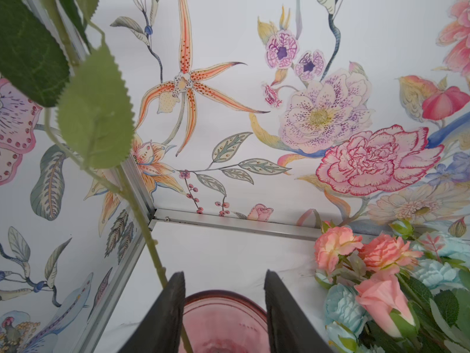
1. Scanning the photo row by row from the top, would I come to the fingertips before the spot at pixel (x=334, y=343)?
Yep.
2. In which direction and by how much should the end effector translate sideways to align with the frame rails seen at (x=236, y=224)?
Estimate: 0.023 m to the right.
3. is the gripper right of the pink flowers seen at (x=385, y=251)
Nope.
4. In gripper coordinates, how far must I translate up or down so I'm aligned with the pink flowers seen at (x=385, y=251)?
Move 0.118 m down.
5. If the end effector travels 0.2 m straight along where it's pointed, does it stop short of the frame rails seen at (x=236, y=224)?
Yep.
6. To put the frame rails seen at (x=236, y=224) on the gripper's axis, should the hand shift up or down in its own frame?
It's down.
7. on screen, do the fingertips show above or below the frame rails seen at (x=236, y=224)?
The fingertips appear below the frame rails seen at (x=236, y=224) in the image.
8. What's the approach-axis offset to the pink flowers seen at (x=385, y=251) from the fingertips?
I'd say 0.128 m.
